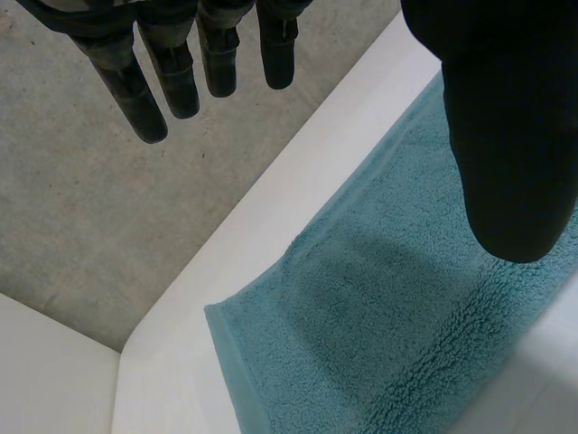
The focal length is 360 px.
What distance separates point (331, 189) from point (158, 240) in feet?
1.091

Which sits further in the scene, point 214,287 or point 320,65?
point 320,65

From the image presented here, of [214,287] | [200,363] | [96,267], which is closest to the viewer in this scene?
[200,363]

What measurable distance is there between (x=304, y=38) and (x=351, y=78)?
0.356 ft

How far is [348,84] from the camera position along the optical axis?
623 mm

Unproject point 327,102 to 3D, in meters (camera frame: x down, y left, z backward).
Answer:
(-0.213, -0.068, -0.642)

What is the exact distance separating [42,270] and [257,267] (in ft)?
1.205

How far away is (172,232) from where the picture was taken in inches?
24.13

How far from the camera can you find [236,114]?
1.998 feet

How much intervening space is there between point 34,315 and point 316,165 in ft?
1.590

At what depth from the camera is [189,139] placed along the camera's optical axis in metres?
0.590

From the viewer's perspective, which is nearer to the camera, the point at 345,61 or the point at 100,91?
the point at 100,91

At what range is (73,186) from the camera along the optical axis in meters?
0.543

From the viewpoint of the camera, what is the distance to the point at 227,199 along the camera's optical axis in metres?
0.635

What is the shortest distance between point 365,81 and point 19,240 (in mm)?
592

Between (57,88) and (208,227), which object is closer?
(57,88)

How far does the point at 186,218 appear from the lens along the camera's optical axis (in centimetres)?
61.6

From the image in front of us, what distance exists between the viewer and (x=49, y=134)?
51.7 centimetres

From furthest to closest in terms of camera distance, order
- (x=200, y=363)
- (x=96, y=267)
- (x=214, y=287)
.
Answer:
(x=96, y=267) → (x=214, y=287) → (x=200, y=363)

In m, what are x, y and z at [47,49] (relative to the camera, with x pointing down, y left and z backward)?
(-0.240, 0.341, -0.494)

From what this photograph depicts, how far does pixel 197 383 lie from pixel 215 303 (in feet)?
0.365

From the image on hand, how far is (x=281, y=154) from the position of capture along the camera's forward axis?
2.104 ft

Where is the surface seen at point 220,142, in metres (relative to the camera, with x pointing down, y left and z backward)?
(-0.133, 0.119, -0.609)
